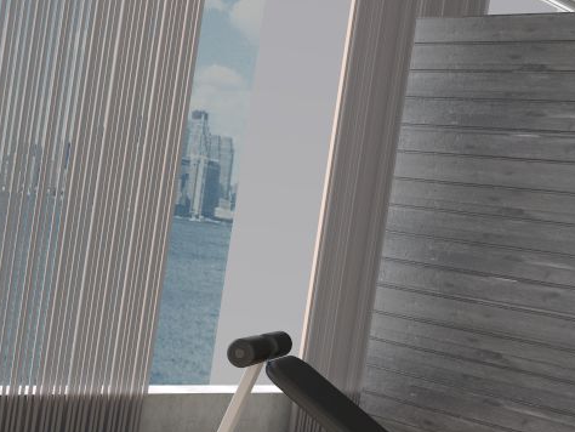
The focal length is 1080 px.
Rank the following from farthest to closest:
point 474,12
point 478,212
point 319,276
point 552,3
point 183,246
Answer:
point 183,246 > point 552,3 > point 474,12 > point 319,276 > point 478,212

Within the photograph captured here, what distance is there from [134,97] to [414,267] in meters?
1.44

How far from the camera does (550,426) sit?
4.27 m

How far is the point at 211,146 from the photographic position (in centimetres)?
3441

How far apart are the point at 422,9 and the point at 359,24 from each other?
0.52 metres

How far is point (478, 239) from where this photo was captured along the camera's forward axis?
4.64m

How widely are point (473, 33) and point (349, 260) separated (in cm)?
139

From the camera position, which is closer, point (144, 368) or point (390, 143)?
point (144, 368)

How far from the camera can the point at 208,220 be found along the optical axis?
34410 millimetres

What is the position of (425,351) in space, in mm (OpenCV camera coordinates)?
(617, 607, 4774)

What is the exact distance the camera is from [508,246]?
4526 mm

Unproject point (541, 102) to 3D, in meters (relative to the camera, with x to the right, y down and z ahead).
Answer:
(1.07, -0.48, 4.50)

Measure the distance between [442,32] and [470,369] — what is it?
1542 millimetres

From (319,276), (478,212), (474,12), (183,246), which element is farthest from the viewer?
(183,246)

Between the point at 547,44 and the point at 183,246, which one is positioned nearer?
the point at 547,44

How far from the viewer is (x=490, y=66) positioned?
470cm

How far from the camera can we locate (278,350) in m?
3.24

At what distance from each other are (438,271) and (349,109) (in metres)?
1.09

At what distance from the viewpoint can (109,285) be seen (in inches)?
179

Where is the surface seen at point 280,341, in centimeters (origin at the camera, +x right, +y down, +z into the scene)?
(-2, 38, 327)

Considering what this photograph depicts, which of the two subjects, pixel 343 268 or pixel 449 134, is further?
pixel 343 268

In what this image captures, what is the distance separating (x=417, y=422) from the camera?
4751 mm

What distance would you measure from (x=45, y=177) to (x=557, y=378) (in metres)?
2.19
